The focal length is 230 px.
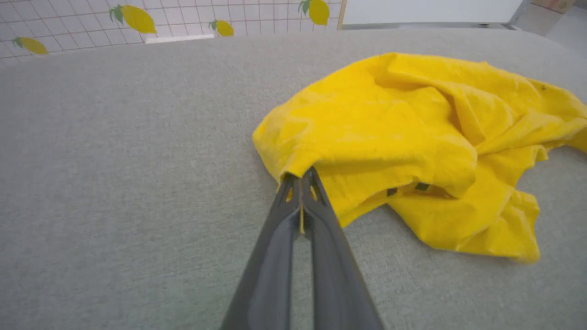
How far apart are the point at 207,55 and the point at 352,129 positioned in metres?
0.221

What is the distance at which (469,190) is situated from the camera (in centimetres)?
15.6

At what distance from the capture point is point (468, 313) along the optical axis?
133 mm

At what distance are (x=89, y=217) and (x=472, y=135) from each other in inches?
11.27

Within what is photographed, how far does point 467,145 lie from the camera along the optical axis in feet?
0.480

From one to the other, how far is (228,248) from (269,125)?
89mm

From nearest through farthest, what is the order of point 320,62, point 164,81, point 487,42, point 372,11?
point 164,81 → point 320,62 → point 487,42 → point 372,11

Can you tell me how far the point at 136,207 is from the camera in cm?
15.3

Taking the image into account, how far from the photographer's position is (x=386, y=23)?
1.064 meters

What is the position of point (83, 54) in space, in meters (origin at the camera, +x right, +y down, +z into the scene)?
(-0.272, -0.133, 0.278)

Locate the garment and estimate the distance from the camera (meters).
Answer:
[412, 137], 0.143 meters

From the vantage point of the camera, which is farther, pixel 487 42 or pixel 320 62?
pixel 487 42

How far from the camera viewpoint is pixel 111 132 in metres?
0.190

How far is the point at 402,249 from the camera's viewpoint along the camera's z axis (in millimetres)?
149

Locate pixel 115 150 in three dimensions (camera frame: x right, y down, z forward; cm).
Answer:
(-14.5, -0.5, 17.9)

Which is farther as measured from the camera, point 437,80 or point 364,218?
point 437,80

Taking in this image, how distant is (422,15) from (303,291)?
1.377 metres

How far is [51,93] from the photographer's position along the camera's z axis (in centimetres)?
22.3
